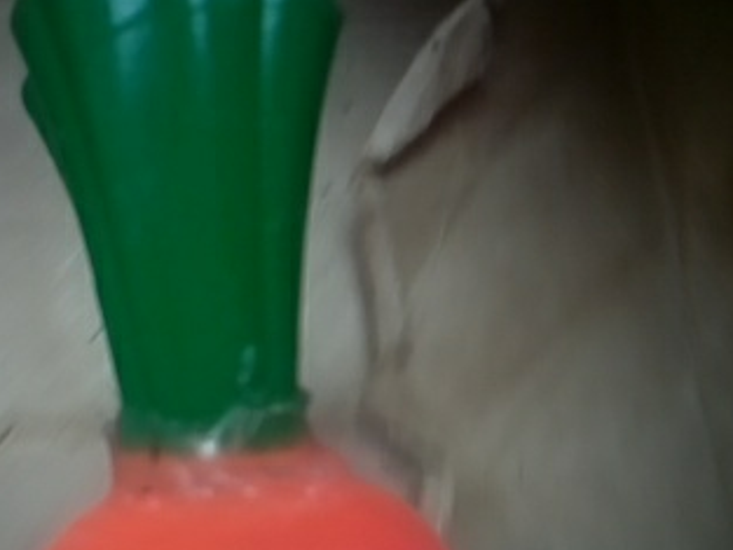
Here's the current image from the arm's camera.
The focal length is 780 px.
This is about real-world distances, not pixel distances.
### distance the spot at pixel (715, 195) and the spot at pixel (450, 410)
5.2 cm

### Report the depth value at the spot at pixel (588, 420).
12.8 cm

### From the spot at pixel (624, 375), how far is the spot at pixel (577, 45)?
5.2 cm

### Is the spot at pixel (450, 410) more than 5.2 cm from where the picture was taken? Write 1 for yes and 0 for no.
1

